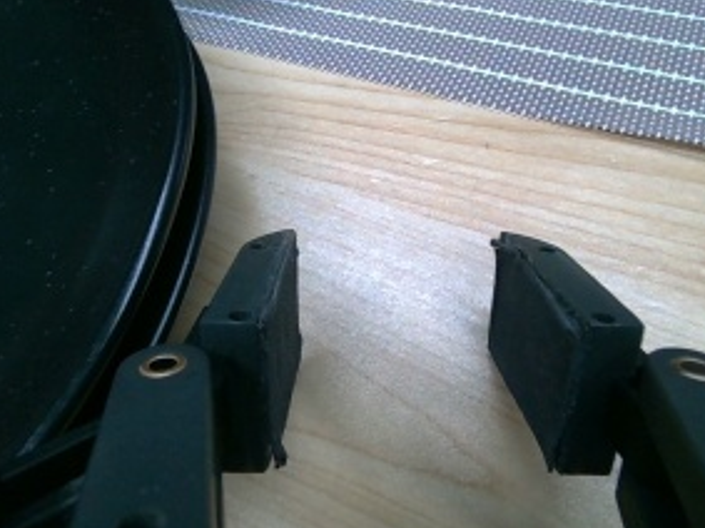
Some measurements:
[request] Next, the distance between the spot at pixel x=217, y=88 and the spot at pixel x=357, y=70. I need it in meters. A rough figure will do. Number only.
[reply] 0.04
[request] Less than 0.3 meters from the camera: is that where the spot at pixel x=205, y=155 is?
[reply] Yes.
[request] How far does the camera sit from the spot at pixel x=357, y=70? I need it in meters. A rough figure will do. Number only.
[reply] 0.16
